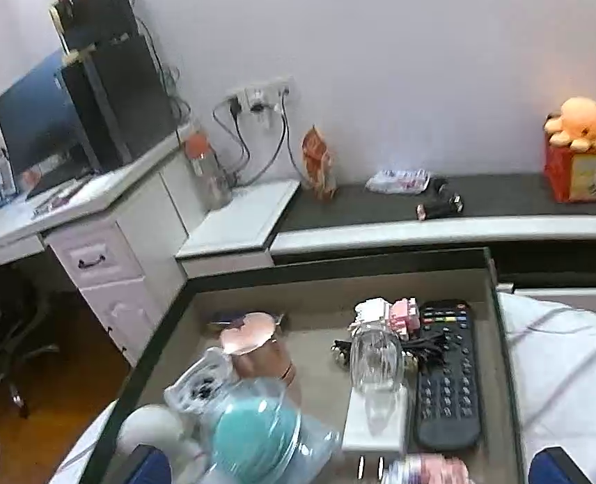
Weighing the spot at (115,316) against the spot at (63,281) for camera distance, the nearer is the spot at (115,316).
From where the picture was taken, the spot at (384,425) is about 247 mm away.
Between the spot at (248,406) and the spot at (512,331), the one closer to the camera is the spot at (248,406).
